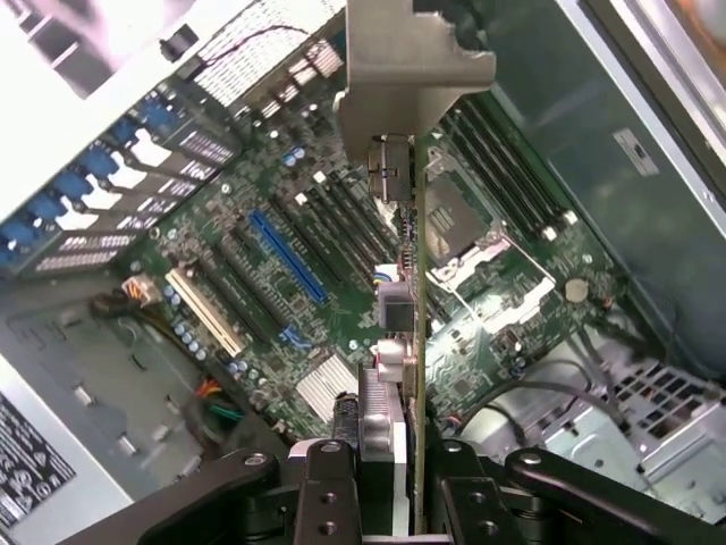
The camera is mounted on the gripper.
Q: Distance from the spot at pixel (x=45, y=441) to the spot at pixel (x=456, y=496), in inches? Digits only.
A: 9.5
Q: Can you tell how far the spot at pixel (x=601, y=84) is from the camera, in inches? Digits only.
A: 8.8
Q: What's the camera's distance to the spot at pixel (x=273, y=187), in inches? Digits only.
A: 14.2
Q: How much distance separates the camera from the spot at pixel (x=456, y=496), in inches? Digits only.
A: 3.3
